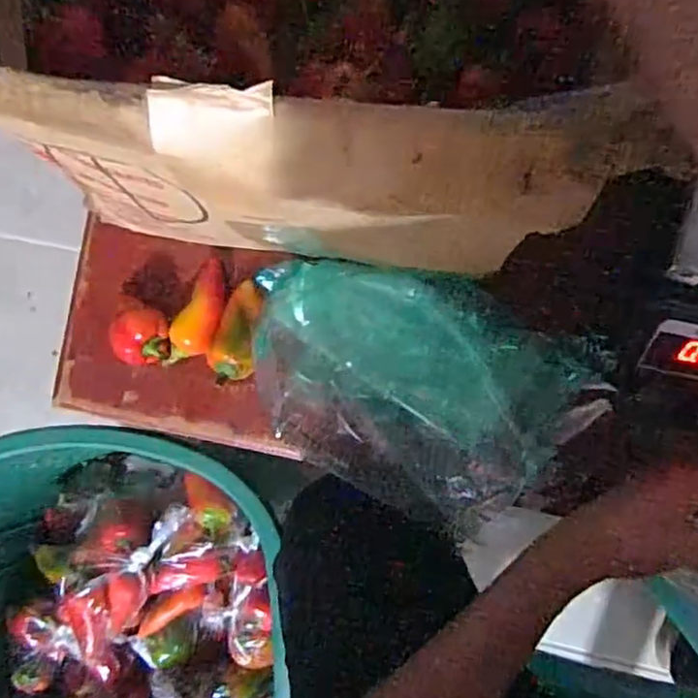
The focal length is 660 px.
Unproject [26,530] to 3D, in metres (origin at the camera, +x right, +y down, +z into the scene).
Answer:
(-0.321, 0.181, 0.633)

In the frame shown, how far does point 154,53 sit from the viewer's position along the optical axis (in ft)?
1.458

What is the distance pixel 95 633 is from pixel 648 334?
51.9cm

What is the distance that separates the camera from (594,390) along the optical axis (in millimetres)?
448

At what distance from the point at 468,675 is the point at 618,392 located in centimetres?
20.5

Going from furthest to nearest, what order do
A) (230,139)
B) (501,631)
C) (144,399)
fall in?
(144,399) > (501,631) > (230,139)

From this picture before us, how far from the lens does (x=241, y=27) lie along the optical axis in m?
0.464

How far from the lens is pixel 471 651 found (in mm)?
393

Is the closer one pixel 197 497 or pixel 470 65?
pixel 470 65

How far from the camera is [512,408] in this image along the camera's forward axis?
1.517 feet

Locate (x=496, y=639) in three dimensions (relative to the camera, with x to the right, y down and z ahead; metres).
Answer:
(0.091, 0.179, 0.395)

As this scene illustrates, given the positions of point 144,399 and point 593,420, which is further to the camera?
point 144,399

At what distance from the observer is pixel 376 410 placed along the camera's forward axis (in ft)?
1.538

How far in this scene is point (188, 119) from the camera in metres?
0.262

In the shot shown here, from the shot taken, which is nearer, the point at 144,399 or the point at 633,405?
the point at 633,405

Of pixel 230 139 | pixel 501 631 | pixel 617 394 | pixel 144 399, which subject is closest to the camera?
pixel 230 139

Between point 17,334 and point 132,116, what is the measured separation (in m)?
0.825

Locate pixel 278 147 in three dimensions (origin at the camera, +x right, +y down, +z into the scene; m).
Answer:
(-0.028, -0.078, 0.270)

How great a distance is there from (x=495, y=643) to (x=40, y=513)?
0.475 meters

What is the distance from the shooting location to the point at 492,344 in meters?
0.466

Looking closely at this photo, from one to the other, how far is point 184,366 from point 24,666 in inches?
14.87

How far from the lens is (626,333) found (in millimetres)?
439

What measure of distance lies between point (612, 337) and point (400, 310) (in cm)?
13.9
